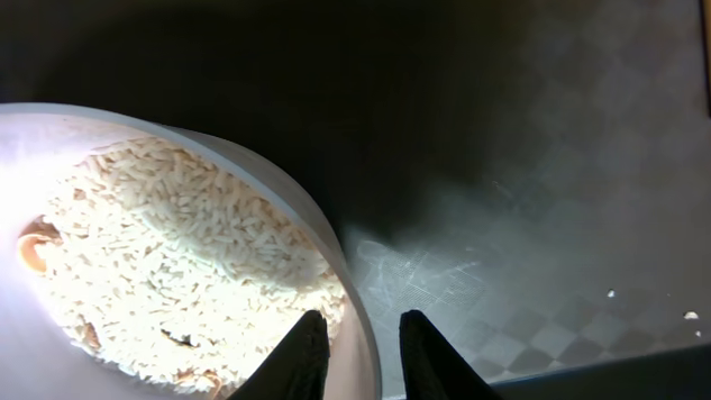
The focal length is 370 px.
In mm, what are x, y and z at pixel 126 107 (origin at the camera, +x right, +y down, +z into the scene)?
(-69, -28, 110)

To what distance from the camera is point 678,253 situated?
0.373 feet

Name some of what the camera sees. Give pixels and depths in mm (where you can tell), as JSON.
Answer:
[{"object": "white bowl", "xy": [298, 209]}, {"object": "brown serving tray", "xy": [536, 223], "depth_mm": 114}]

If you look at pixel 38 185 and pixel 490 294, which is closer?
pixel 38 185

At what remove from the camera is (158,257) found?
106 mm

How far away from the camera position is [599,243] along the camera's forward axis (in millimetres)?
114

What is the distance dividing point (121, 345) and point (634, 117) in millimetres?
169

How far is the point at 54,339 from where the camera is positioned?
113mm

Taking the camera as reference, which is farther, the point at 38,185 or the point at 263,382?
the point at 38,185

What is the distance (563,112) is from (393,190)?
0.053 metres

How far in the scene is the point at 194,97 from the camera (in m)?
0.108

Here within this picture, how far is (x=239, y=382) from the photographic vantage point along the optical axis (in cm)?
11.8

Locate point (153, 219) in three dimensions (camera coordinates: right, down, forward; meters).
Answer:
(-0.057, 0.006, 0.103)

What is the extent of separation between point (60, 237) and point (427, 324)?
107 millimetres

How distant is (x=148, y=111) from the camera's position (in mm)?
110

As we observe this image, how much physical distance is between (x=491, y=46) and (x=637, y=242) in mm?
77

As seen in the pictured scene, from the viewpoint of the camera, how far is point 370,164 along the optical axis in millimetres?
111
